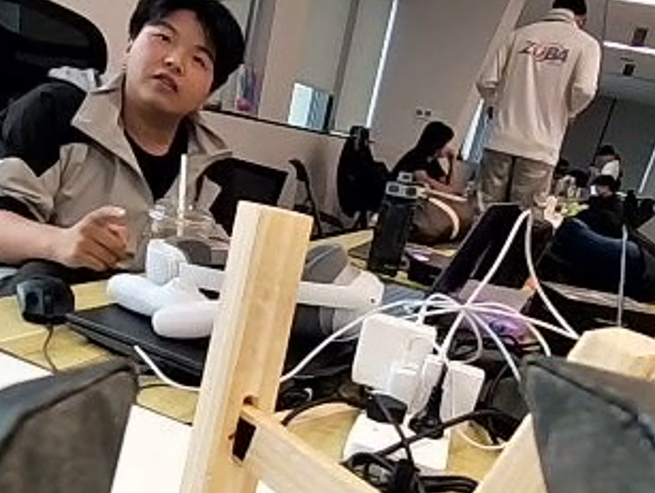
please estimate depth for the spot at (107, 430)
Roughly is fine.
90 mm
Next, the distance between the spot at (461, 481) and the spot at (105, 135). Roughly is fine.
930 mm
Give me the direct distance from the spot at (353, 447) to the spot at (225, 319). Roughly is fine.
298 mm
quick q: the spot at (225, 319) under 600 mm from the cam? Write 1 for yes and 0 for no.
1
the depth at the spot at (90, 109)? Roughly is fine.
1193 mm
How far into the scene is the spot at (336, 398), counting from the camera? Roughly is fine.
666 mm
What's the z-distance of the spot at (353, 447) from the camera? Roughly is fine.
553 mm
distance from camera to the spot at (461, 481)? Roughly is fine.
518 mm
